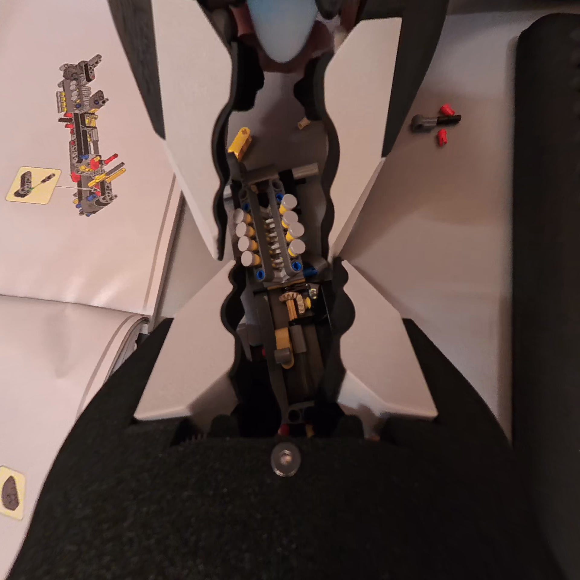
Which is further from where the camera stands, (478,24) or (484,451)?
(478,24)

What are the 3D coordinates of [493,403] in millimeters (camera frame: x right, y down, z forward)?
(118, 65, 141)

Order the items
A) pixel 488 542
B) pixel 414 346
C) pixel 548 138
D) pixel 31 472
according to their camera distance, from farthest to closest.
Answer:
pixel 548 138, pixel 31 472, pixel 414 346, pixel 488 542

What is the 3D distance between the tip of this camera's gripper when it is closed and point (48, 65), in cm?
25.6

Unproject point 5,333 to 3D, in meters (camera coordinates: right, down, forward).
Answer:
(-0.160, 0.024, 0.137)

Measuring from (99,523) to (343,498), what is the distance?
4.2cm

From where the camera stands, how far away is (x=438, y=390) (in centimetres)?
6.8

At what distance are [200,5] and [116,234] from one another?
135mm

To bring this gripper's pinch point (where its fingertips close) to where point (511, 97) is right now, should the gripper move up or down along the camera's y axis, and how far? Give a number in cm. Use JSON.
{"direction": "up", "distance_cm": 12.9}

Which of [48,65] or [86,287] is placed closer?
[86,287]

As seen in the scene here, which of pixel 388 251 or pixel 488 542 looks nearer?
pixel 488 542

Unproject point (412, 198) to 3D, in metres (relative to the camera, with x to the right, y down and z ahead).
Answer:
(0.084, -0.063, 0.167)

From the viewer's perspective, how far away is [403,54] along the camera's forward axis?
82 millimetres

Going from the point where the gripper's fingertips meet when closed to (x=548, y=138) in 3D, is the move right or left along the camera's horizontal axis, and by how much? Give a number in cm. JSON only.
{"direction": "right", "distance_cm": 16.4}

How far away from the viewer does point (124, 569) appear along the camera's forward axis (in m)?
0.037

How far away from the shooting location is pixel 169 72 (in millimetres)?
83

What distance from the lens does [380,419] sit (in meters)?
0.063

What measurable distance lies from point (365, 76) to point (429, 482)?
4.68 inches

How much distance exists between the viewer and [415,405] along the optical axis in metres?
0.064

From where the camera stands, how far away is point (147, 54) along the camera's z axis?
0.264ft

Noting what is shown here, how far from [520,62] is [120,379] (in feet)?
1.019

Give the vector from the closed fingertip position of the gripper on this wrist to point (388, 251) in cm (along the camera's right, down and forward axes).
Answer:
(6.5, -1.1, 0.8)

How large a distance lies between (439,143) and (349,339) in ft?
0.569

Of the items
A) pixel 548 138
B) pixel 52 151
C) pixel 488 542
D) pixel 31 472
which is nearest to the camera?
pixel 488 542

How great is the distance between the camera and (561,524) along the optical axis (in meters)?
0.113

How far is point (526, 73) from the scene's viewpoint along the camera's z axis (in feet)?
0.567

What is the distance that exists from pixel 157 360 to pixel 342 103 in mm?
111
